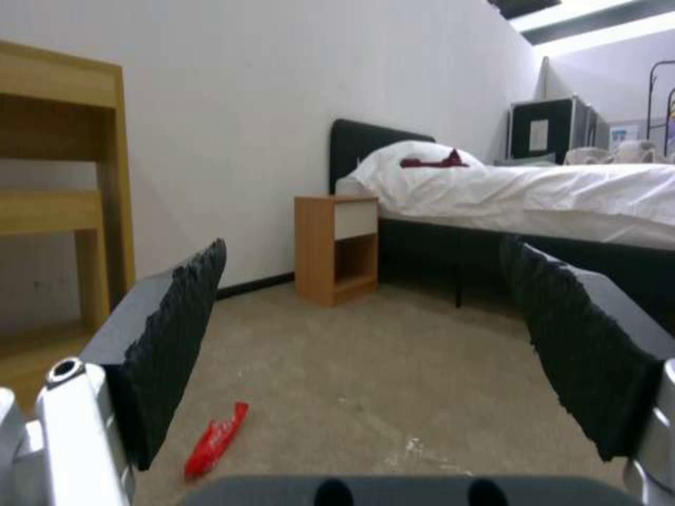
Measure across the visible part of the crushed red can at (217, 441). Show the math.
Actual size ≈ 6.1 cm
Edges: (203, 433), (226, 447)
Apparent size = √((226 - 203)² + (447 - 433)²) = 27 px
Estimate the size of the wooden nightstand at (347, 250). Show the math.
Actual size ≈ 47.8 cm
Edges: (295, 250), (377, 250)
Apparent size = 377 - 295 = 82 px
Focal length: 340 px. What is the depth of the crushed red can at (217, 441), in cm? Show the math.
Depth = focal length · actual size / apparent size = 340 · 6.1 / 27 = 76.8 cm
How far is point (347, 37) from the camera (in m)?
2.38
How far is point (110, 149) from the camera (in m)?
1.13
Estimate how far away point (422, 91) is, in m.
3.07
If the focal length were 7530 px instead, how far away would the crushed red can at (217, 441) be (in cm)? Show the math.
Depth = focal length · actual size / apparent size = 7530 · 6.1 / 27 = 1701.2 cm
